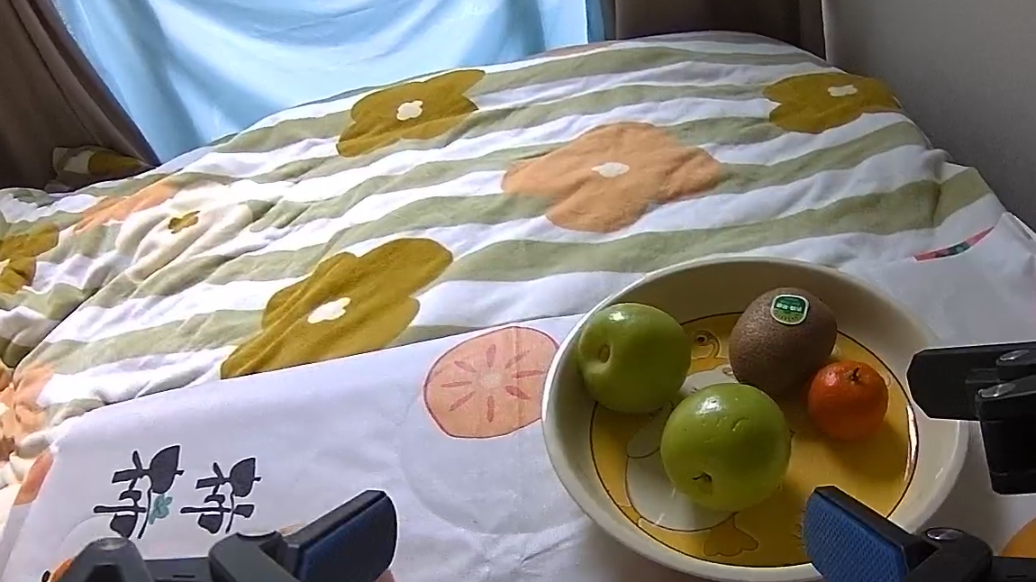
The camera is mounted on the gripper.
Query: What does the green apple at (728, 437) measure across? A rough figure will do. Don't use digits.
Result: Five centimetres.
Query: From the camera, how far is the kiwi? A rough figure will do. Don't use digits.
Result: Thirty-two centimetres.
Query: Compute the depth of the green apple at (728, 437) in camera coordinates. A rough figure will do. Don't use digits.
Result: Twenty-six centimetres.
